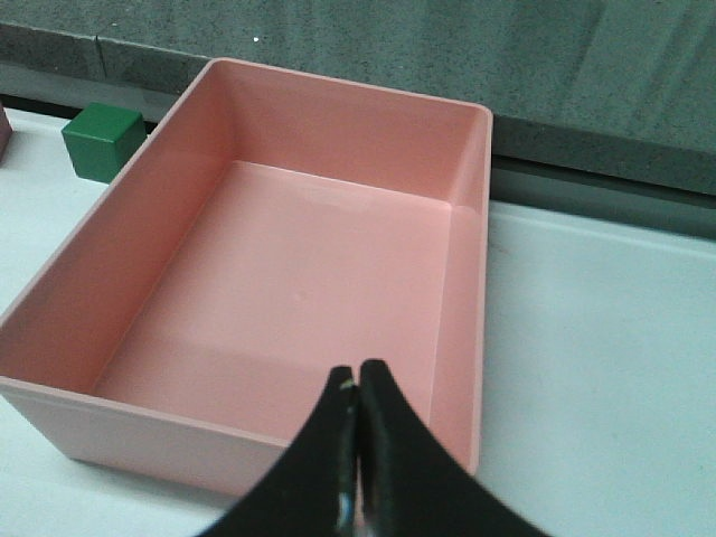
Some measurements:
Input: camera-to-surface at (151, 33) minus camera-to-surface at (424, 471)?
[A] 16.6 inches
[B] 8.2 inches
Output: A
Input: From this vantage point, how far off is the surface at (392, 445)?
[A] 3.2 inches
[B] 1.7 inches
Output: A
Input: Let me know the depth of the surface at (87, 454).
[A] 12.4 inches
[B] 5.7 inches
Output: A
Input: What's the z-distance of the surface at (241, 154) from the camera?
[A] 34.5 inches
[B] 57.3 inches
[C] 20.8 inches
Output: C
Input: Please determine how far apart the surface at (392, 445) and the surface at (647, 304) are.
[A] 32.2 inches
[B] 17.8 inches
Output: B
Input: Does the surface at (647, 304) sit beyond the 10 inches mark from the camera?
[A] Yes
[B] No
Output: A
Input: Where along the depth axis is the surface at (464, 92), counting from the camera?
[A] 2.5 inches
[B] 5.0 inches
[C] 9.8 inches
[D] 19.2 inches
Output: D
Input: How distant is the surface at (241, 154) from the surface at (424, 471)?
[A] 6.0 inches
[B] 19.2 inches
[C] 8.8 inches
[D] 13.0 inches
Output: B
